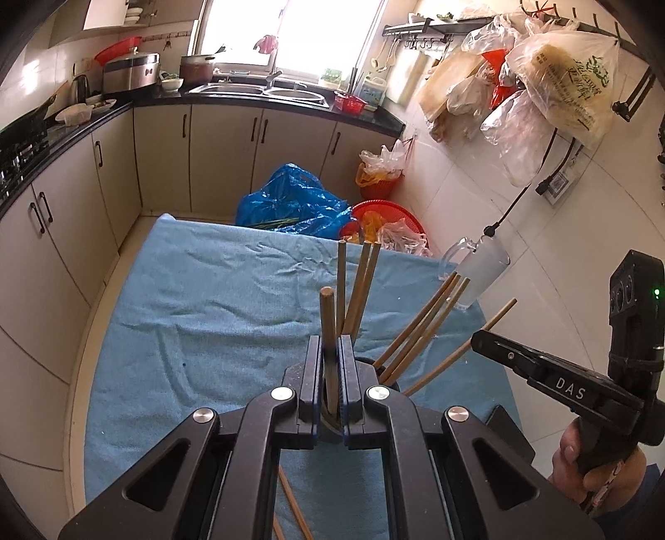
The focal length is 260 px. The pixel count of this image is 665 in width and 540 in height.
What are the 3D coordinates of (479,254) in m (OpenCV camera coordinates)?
(0.280, -0.043, 0.422)

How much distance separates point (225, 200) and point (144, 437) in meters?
1.386

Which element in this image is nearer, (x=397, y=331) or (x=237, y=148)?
(x=397, y=331)

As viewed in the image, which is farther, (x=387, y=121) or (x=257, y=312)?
(x=387, y=121)

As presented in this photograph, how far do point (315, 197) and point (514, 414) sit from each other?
76.4cm

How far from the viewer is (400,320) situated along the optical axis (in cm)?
42.7

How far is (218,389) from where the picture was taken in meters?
0.268

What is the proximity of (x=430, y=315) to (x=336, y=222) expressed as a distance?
492mm

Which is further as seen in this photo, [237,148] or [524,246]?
[237,148]

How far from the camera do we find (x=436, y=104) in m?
0.720

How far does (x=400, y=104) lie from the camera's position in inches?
45.60

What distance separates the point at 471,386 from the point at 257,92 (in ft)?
5.091

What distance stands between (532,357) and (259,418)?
0.520 ft

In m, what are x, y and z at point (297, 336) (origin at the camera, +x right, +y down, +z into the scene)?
(-0.047, 0.083, 0.351)

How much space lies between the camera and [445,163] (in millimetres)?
834

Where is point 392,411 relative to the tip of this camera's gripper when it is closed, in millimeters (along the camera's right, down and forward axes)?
(18, 4, -65)

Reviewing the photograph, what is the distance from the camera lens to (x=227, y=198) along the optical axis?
1.348 meters

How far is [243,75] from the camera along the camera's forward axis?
1.192 meters

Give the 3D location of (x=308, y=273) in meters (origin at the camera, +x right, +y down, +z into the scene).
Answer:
(-0.038, -0.007, 0.435)

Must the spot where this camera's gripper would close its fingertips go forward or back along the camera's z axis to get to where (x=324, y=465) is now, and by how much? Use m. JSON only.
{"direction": "forward", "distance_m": 0.114}

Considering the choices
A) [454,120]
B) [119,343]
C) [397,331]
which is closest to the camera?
[119,343]

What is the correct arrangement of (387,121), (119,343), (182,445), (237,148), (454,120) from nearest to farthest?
(182,445), (119,343), (454,120), (237,148), (387,121)

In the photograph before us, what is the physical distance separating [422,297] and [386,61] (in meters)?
1.522

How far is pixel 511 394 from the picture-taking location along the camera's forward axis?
0.382 meters

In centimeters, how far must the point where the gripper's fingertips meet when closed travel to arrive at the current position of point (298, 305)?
26.1

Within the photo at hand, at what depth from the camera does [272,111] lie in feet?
3.316

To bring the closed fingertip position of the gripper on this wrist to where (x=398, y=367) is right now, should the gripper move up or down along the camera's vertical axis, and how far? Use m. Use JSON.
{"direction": "down", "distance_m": 0.052}
